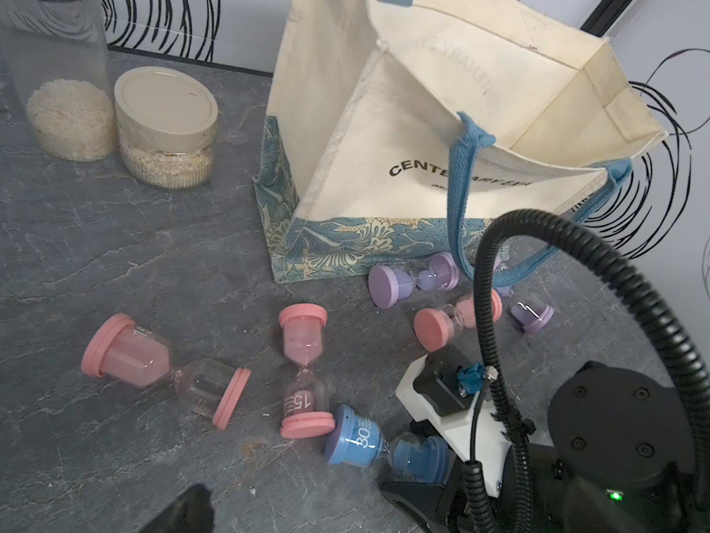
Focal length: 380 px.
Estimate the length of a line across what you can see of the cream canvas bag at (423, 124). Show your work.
Actual span ≈ 31.8 cm
Opposite edges: (268, 98), (631, 161)
Span in pixels = √((631 − 268)² + (161 − 98)²) = 368 px
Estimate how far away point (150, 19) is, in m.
0.45
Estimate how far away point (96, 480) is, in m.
0.25
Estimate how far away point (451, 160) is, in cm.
25.4
